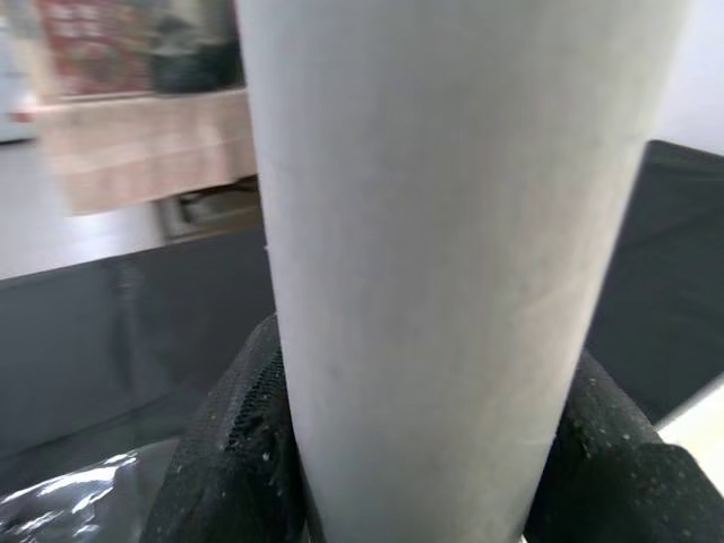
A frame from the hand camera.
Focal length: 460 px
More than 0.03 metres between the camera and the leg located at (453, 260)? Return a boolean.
true
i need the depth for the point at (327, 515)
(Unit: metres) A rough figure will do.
Close to 0.06 metres.
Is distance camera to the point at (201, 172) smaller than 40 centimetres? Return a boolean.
false
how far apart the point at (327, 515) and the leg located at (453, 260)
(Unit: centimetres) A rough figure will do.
Roughly 4 centimetres.
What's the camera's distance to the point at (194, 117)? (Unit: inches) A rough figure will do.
It's 33 inches away.
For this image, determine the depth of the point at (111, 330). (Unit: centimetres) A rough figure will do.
That's 29 centimetres.
